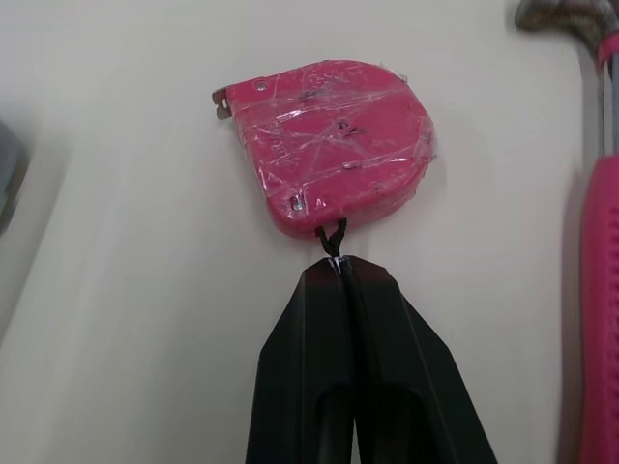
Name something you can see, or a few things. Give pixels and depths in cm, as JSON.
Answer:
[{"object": "pink tape measure", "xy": [334, 145], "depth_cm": 10.7}]

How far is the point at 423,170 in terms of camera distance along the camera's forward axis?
0.352ft

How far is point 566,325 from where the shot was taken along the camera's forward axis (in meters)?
0.108

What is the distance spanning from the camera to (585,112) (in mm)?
138

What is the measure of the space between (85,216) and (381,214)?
0.099 meters

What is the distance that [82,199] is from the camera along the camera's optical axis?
129 millimetres

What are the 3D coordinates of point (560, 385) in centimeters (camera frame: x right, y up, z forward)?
(6.8, -4.1, 10.2)

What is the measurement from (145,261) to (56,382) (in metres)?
0.041

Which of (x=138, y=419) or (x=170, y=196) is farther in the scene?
(x=170, y=196)

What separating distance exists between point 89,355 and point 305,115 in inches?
3.75

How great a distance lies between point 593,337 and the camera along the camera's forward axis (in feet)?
0.311

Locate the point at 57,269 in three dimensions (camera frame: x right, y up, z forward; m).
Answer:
(-0.082, -0.011, 0.120)

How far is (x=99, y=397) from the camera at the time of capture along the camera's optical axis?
10.5 centimetres

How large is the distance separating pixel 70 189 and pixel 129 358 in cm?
6.4

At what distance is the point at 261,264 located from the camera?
0.117m

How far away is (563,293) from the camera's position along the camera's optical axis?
0.366ft

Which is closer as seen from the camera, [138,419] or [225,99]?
[138,419]
